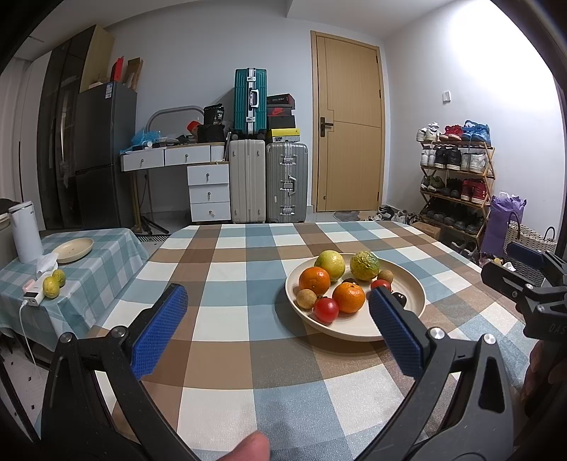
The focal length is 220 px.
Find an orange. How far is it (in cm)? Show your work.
Position in the image: (314, 279)
Edges: (300, 275), (330, 285)
Span in pixels = sqrt((330 - 300)^2 + (285 - 275)^2) = 32 px
Actual span ≈ 4.2 cm
Depth = focal length * actual span / span in pixels = 220 * 4.2 / 32 = 28.9 cm
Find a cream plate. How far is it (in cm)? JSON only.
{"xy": [353, 327], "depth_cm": 22.7}
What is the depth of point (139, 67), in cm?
162.6
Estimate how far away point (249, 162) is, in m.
1.749
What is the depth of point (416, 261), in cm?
37.9
